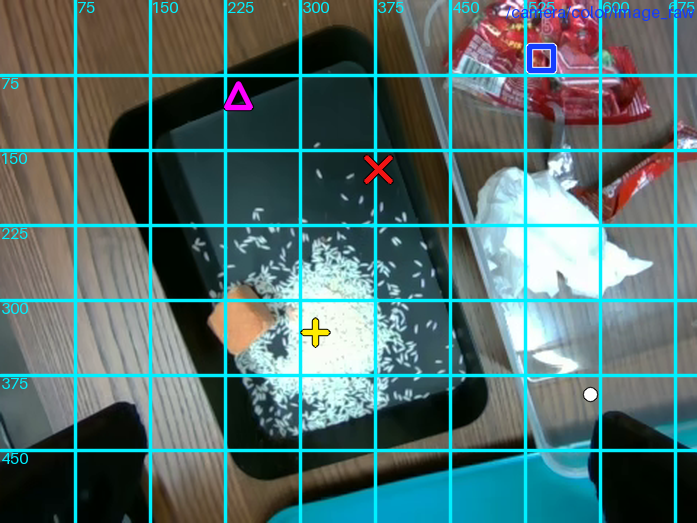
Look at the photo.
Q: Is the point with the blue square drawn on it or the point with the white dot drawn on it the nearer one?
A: the point with the blue square drawn on it
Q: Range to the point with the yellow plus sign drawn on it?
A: approximately 35.2 cm
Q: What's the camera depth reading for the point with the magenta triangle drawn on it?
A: approximately 32.7 cm
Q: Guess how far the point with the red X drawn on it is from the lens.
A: approximately 33.0 cm
